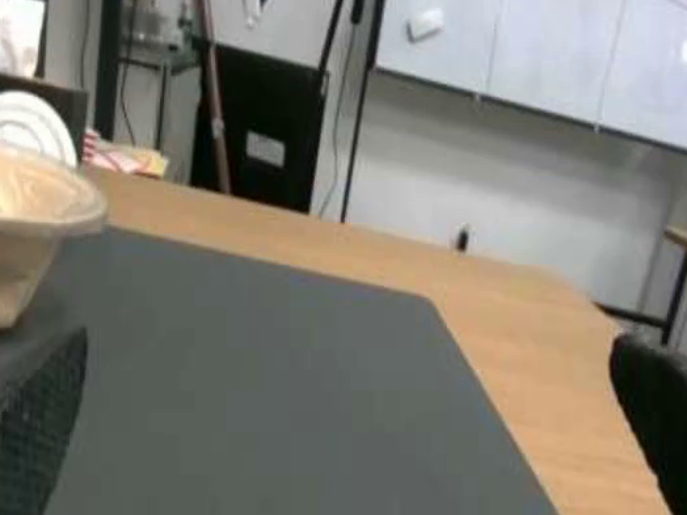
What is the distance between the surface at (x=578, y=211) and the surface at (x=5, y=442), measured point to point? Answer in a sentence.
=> The vector from the surface at (x=578, y=211) to the surface at (x=5, y=442) has a length of 328.1 cm.
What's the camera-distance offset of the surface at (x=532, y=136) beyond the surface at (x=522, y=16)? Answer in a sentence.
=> The distance from the camera to the surface at (x=532, y=136) exceeds that to the surface at (x=522, y=16) by 47.3 cm.
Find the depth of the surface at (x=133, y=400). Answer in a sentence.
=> The distance from the camera to the surface at (x=133, y=400) is 32.8 cm.
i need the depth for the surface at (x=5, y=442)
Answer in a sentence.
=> Looking through the camera, the surface at (x=5, y=442) is about 8.2 cm away.
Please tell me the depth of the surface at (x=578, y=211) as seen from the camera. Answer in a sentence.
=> The z-distance from the camera to the surface at (x=578, y=211) is 314.6 cm.
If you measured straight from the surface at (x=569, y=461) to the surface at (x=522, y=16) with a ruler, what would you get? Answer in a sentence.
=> The Euclidean distance from the surface at (x=569, y=461) to the surface at (x=522, y=16) measures 238.7 cm.
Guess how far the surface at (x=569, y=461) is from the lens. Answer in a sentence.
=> The range from the camera to the surface at (x=569, y=461) is 39.2 cm.
